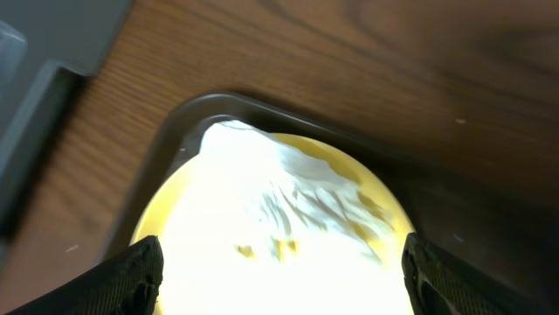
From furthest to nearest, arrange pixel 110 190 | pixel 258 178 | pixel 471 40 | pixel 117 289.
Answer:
pixel 110 190, pixel 471 40, pixel 258 178, pixel 117 289

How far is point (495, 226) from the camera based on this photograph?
17.8 cm

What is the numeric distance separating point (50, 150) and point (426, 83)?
311 millimetres

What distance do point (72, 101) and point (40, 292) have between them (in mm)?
157

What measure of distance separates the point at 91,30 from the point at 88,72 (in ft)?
0.116

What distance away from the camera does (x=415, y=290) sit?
0.088m

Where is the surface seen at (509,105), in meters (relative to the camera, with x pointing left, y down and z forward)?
(-0.160, -0.035, 0.193)

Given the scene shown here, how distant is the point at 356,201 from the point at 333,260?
0.038 meters

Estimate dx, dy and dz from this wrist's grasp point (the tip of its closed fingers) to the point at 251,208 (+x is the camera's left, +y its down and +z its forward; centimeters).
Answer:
(1.6, -0.2, 8.4)

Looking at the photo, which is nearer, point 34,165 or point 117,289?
point 117,289

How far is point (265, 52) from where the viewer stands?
23.3cm

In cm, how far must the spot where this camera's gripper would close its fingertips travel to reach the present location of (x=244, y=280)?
11.0

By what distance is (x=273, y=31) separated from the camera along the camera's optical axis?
0.774 ft

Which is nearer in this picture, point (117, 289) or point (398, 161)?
point (117, 289)

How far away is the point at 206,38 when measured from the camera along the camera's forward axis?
0.803 feet

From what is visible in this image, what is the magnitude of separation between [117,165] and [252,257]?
13.8cm

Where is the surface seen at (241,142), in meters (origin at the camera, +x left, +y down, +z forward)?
(0.021, -0.009, 0.172)

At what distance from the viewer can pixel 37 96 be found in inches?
8.67

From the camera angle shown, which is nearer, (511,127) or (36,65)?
(511,127)

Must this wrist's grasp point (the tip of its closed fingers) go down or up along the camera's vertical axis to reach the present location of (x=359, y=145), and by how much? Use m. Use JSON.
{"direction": "up", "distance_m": 0.042}

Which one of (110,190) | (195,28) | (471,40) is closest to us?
(471,40)

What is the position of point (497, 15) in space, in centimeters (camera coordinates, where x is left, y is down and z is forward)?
(-16.3, -10.4, 20.8)

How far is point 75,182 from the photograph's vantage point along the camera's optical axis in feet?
0.772

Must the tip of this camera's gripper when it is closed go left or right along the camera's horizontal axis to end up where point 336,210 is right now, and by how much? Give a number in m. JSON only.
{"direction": "right", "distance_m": 0.036}

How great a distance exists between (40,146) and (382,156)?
0.899 ft

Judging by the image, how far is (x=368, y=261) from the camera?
0.555 ft

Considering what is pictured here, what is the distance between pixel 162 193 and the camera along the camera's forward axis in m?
0.197
